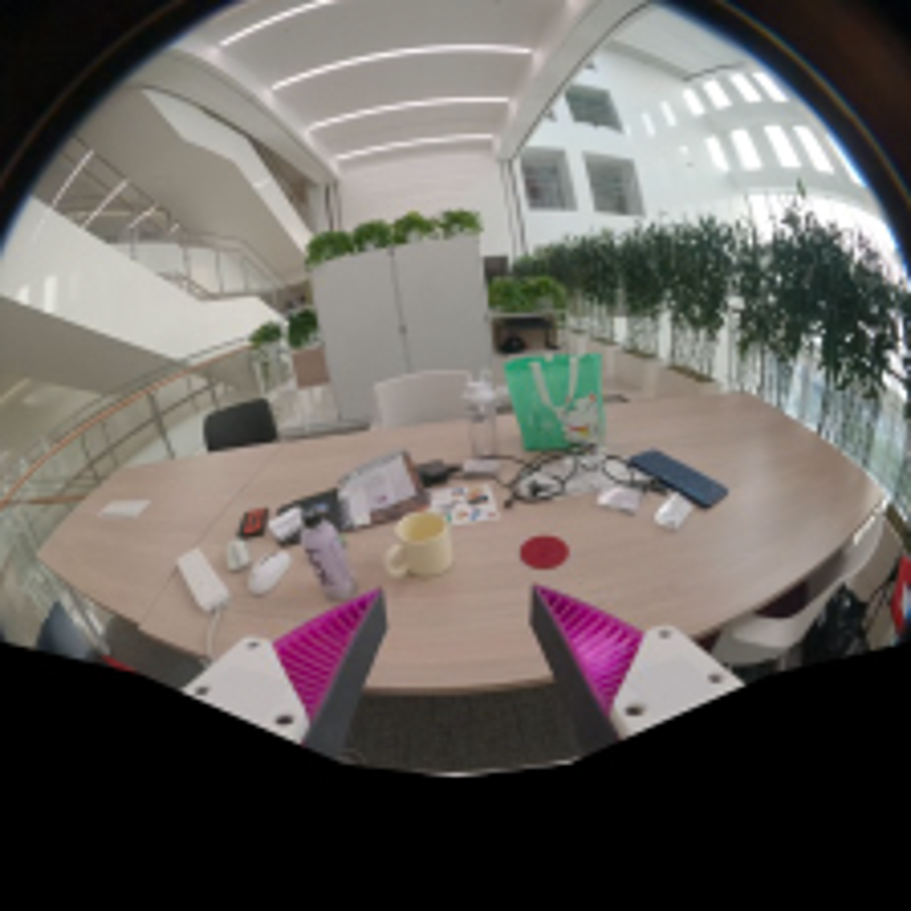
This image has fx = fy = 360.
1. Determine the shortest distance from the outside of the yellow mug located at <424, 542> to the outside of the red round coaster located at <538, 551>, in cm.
12.7
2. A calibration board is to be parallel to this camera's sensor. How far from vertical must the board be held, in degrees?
25
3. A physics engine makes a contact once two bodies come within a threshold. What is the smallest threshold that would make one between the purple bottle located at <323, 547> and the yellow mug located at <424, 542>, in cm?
6.2
